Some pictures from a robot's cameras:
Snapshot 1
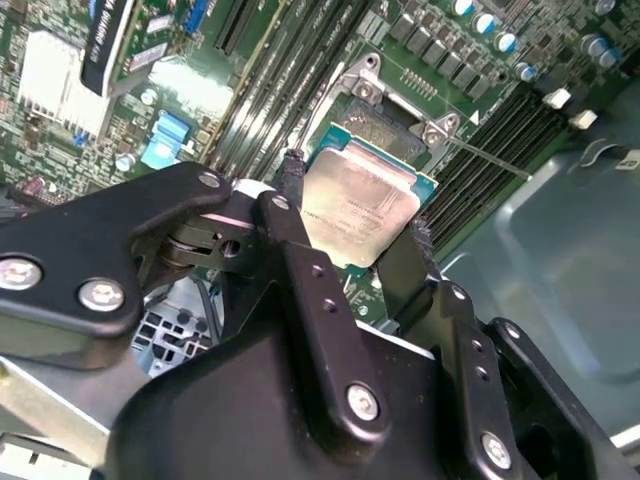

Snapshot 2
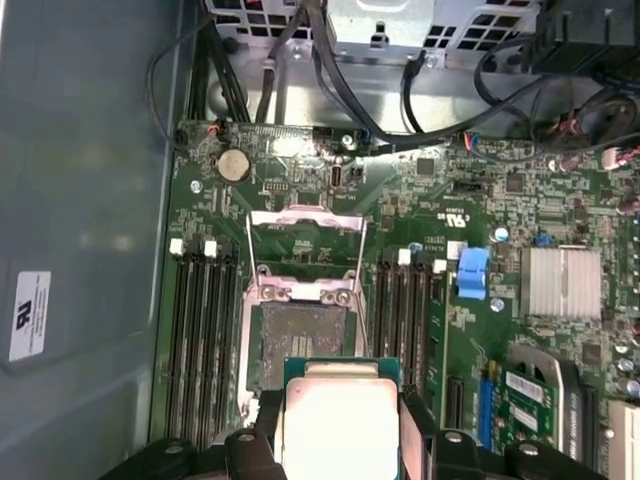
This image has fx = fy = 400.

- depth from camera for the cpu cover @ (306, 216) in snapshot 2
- The cpu cover @ (306, 216) in snapshot 2 sits about 25.0 cm away.
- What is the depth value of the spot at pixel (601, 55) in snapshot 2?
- Roughly 19.3 cm from the viewpoint.
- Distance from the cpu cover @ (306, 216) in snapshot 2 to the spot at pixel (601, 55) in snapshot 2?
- approx 17.5 cm
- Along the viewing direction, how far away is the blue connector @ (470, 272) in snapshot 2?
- Around 24.6 cm.
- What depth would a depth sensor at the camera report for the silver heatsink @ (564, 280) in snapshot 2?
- About 23.9 cm from the camera.
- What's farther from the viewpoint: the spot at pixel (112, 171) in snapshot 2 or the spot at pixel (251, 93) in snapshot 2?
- The spot at pixel (251, 93) in snapshot 2.
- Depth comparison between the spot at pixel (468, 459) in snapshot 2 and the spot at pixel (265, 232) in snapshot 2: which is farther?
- The spot at pixel (265, 232) in snapshot 2.
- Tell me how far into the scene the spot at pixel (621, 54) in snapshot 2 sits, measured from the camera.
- Its depth is about 19.2 cm.
